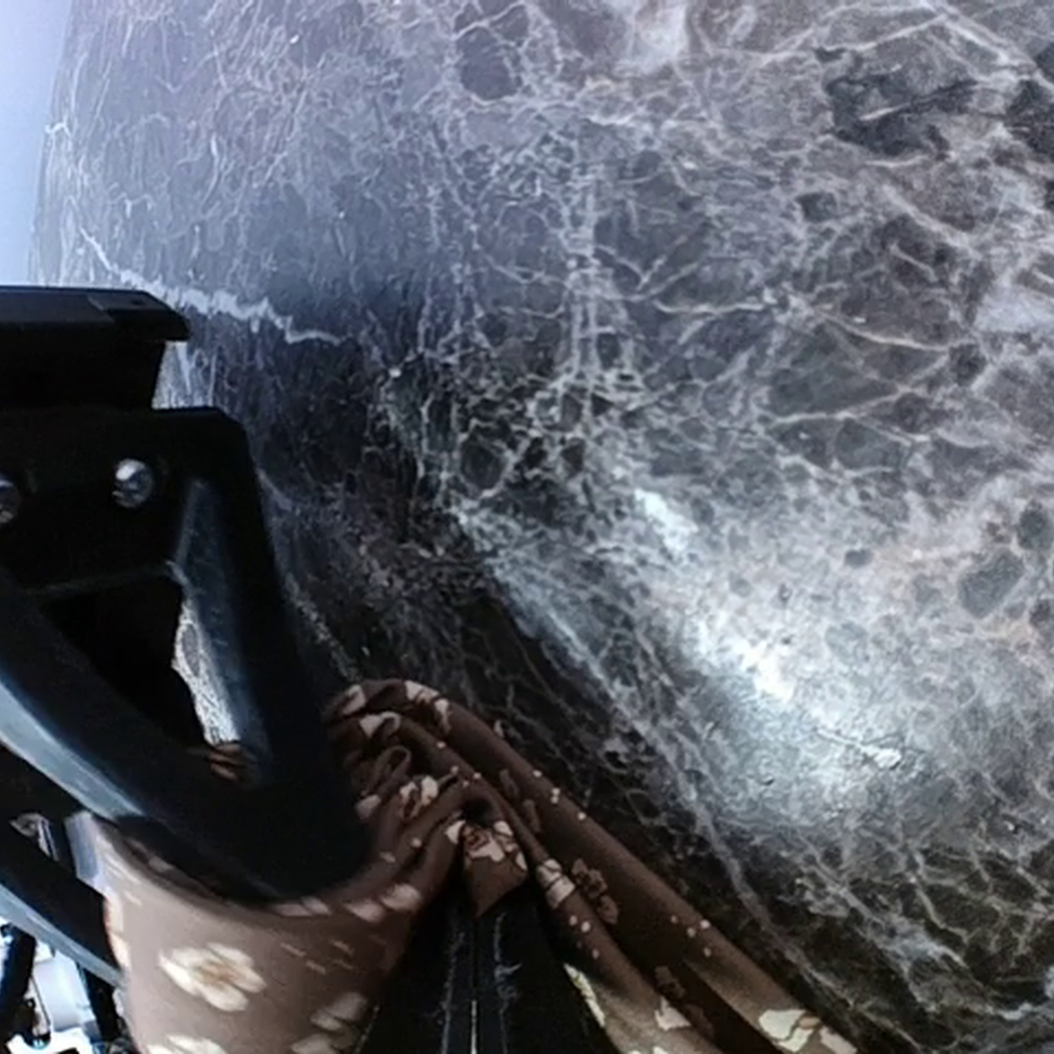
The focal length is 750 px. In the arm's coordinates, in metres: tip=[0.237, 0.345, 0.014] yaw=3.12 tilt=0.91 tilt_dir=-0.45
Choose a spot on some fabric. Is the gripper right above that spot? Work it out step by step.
Fabric: pixel (225, 978)
Where the gripper would land: (514, 890)
Error right in the image ~ 0.003 m
Error up in the image ~ 0.008 m, ignoring height (the point only appears below the landing spot because of the viewpoint)
Image right, in the arm's axes = (cos(yaw), sin(yaw)) = (cos(3.12), sin(3.12)) = (-1.000, 0.022)
Image up, in the arm's axes = (-sin(yaw), cos(yaw)) = (-0.022, -1.000)
Move = error right * image right + error up * image up = 0.003 * (-1.000, 0.022) + 0.008 * (-0.022, -1.000) = (-0.003, -0.008) m
Target = tip + move = (0.237, 0.345) + (-0.003, -0.008) = (0.234, 0.337) m
Distance to move = sqrt((-0.003)**2 + (-0.008)**2) = 0.009 m
Lined up (within 0.02 m)? 0.009 < 0.02, so yes
